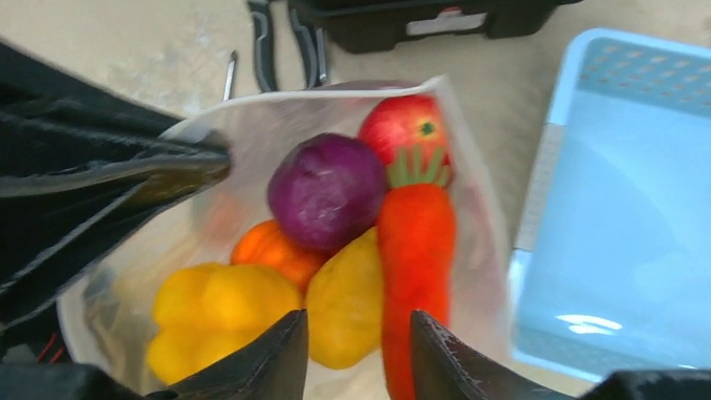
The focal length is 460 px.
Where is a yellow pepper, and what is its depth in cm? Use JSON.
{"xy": [219, 302], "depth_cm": 22.0}
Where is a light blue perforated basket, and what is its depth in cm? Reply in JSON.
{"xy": [655, 287], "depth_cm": 34.1}
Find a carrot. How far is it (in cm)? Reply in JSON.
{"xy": [427, 269], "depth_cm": 19.7}
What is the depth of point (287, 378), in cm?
10.0
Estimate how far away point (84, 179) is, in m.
0.098
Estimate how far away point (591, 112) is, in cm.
35.3
